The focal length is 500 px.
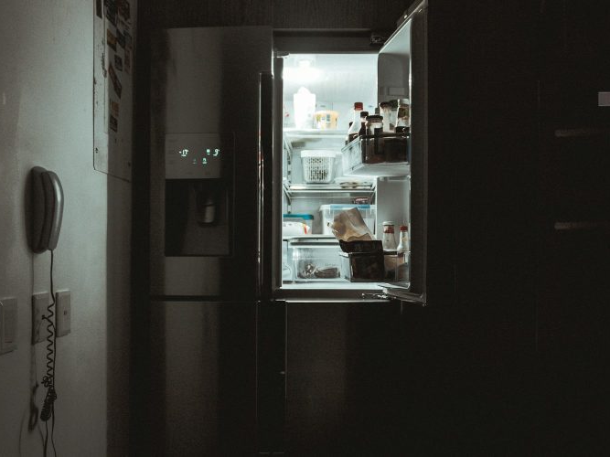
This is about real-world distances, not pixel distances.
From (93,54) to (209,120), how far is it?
453 millimetres

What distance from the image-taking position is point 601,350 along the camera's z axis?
5.06ft

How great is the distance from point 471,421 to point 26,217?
50.9 inches

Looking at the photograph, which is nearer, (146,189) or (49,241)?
(49,241)

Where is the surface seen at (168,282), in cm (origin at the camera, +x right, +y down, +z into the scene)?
(-51, 21, 190)

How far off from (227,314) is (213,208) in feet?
1.31

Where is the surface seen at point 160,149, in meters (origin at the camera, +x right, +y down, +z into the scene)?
(-0.55, -0.30, 1.91)

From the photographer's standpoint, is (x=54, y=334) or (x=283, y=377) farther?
(x=283, y=377)

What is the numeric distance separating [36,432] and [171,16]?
5.10 feet

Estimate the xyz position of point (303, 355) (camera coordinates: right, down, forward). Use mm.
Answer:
(-7, 504, 1993)

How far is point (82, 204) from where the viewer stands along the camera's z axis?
1.51m

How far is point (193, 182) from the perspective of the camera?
1912 millimetres

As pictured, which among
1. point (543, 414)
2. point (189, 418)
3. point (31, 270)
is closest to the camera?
point (31, 270)

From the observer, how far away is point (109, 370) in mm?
1732

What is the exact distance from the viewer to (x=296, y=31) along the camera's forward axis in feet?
6.55

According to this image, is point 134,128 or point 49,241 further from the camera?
point 134,128

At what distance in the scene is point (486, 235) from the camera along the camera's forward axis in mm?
1469

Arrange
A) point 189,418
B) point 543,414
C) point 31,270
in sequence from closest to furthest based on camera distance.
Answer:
point 31,270
point 543,414
point 189,418

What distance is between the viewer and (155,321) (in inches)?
74.6

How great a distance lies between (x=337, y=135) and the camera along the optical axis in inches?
87.1

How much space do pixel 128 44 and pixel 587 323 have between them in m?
1.87

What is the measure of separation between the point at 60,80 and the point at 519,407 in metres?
1.60

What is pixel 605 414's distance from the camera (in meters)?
1.53
